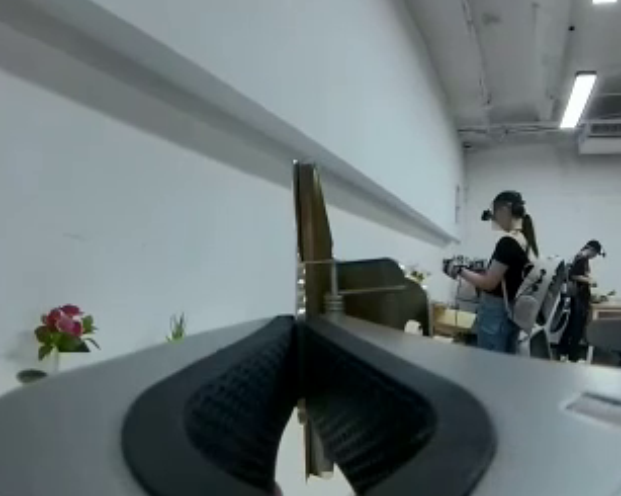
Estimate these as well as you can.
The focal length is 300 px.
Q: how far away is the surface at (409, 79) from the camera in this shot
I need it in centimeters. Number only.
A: 189.3
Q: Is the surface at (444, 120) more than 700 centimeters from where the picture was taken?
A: no
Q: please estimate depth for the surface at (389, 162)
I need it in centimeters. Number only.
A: 162.1
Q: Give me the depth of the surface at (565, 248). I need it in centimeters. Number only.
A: 370.9
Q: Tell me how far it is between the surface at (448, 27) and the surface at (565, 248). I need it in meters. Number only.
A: 3.512
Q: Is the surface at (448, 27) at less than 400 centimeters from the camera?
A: yes
